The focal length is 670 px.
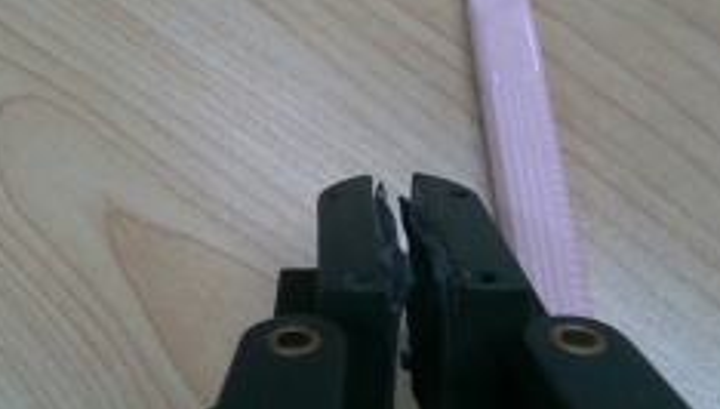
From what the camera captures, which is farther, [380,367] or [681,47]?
[681,47]

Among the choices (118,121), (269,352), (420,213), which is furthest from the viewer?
(118,121)

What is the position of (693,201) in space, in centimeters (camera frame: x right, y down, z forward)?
(6.0, -0.1, 12.3)

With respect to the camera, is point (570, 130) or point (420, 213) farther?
point (570, 130)

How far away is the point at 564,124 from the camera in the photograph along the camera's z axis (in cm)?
13.3

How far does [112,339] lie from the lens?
12.3 cm

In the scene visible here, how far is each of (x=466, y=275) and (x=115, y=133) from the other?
0.095 m

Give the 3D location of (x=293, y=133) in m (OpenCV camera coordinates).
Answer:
(-0.014, -0.015, 0.138)

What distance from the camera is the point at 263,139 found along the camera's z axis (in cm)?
13.8

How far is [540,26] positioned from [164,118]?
8.3cm

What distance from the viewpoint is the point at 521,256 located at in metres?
0.121

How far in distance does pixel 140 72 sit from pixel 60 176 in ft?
0.096

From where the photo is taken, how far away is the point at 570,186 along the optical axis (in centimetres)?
12.7

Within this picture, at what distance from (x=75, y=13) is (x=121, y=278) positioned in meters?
0.072

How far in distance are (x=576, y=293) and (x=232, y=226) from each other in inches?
2.54

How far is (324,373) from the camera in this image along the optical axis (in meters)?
0.065

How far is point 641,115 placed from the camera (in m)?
0.132

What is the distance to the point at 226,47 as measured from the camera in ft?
0.490

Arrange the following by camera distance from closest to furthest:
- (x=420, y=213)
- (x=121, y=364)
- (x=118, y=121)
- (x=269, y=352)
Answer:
(x=269, y=352), (x=420, y=213), (x=121, y=364), (x=118, y=121)

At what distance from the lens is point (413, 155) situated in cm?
13.3

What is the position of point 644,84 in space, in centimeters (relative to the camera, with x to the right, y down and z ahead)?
(5.6, -2.4, 13.4)

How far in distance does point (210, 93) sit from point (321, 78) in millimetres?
24

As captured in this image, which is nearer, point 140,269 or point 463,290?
point 463,290
